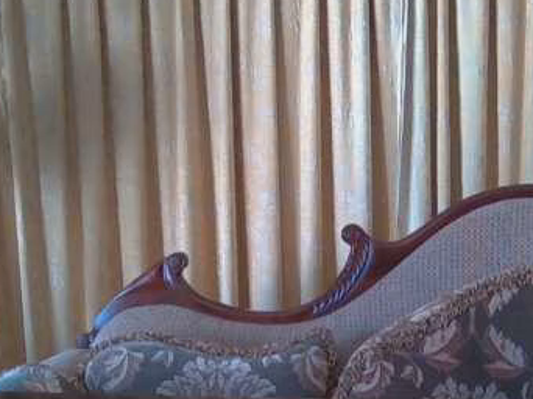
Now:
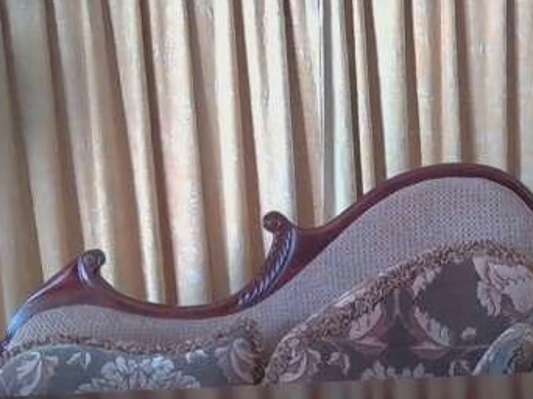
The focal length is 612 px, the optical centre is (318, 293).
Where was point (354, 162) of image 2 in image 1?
[430, 179]
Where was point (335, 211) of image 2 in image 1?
[410, 226]
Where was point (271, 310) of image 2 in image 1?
[346, 321]
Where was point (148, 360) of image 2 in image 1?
[227, 362]
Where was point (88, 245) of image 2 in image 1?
[168, 247]
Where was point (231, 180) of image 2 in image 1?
[308, 190]
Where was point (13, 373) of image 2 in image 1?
[101, 366]
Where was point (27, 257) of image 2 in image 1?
[109, 256]
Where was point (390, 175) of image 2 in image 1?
[467, 193]
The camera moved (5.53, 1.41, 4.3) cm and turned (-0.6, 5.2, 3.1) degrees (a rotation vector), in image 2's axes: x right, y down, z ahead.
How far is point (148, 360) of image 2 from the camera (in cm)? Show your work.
In image 1: (227, 362)
Lens distortion: small
Without the rotation = (227, 362) rotated by (0.6, -5.2, -3.1) degrees = (173, 363)
Disparity in x = 173 - 148 = 25 px
Pixels from centre = 173 - 318 = -145 px
Depth = (focal length * move right - pixels from centre * move ahead) / disparity = (612 * 5.53 - (-145) * 4.3) / 25 = (3384.36 - (-623.5)) / 25 = 4007.86 / 25 = 160.3 cm
